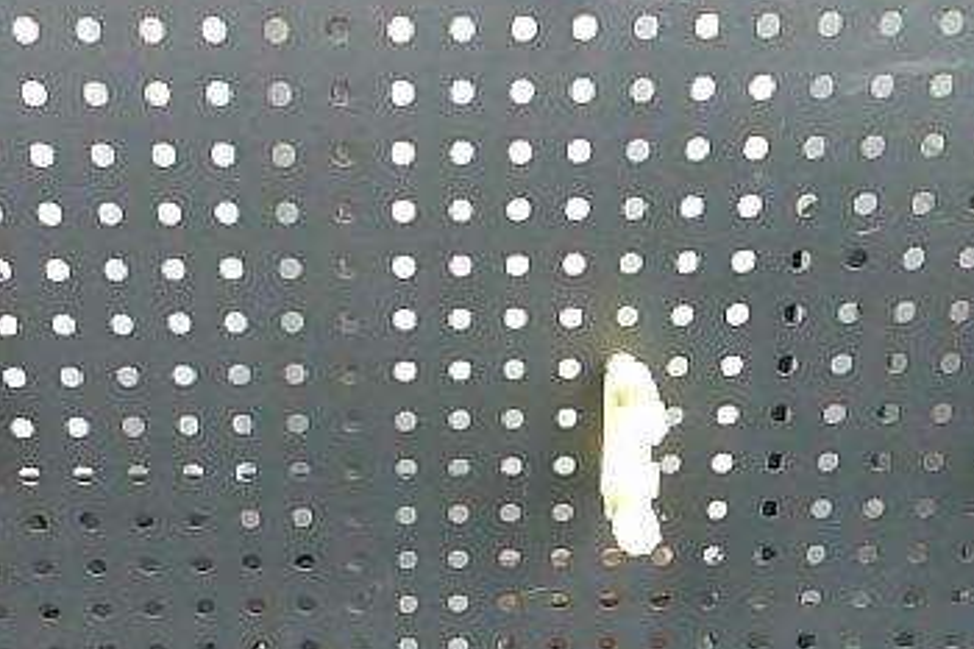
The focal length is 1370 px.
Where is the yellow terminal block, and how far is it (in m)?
(630, 474), 0.367 m
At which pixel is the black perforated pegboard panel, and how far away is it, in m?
(190, 466), 0.404 m
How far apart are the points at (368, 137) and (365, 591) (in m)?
0.141
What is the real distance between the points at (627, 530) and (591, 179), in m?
0.096
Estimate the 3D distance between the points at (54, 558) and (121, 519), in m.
0.025
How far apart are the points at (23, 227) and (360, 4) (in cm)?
10.9
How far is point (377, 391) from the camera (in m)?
0.398
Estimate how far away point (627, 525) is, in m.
0.375
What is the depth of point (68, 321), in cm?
38.0
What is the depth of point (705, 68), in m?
0.358
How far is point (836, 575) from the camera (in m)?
0.428
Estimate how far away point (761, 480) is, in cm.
41.2
